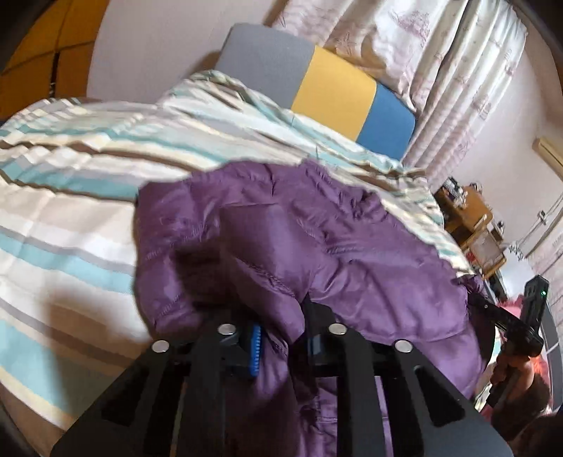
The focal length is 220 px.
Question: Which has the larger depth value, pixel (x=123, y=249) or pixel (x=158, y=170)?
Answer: Pixel (x=158, y=170) sits farther back.

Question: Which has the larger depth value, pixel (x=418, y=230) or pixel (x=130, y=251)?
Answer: Pixel (x=418, y=230) sits farther back.

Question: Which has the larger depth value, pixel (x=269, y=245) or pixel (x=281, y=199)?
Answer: Pixel (x=281, y=199) sits farther back.

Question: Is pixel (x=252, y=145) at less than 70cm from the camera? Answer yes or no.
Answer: Yes

